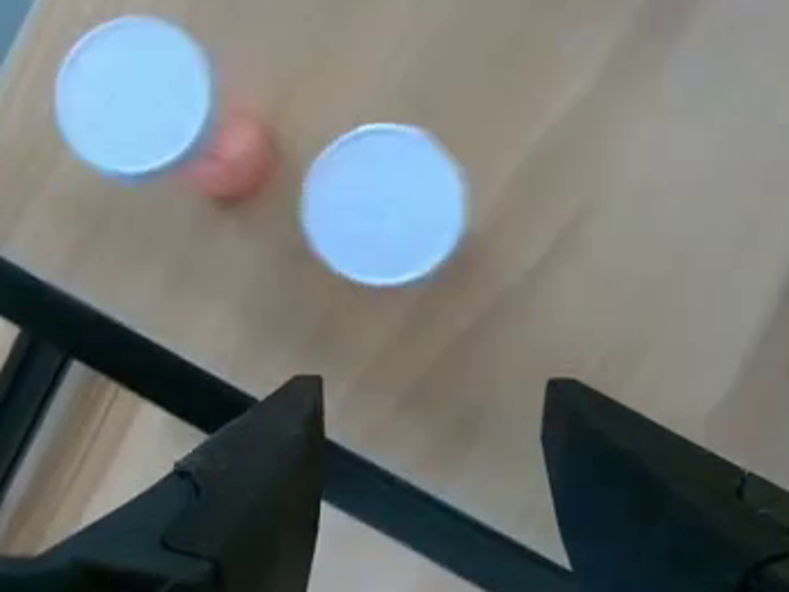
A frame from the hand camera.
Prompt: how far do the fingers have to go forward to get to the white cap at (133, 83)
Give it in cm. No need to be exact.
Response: Something like 3 cm.

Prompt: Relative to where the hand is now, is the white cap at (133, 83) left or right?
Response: Left.

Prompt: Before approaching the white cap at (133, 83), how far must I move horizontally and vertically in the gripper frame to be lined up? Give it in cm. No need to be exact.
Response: Move the gripper 5 cm left and 4 cm up.

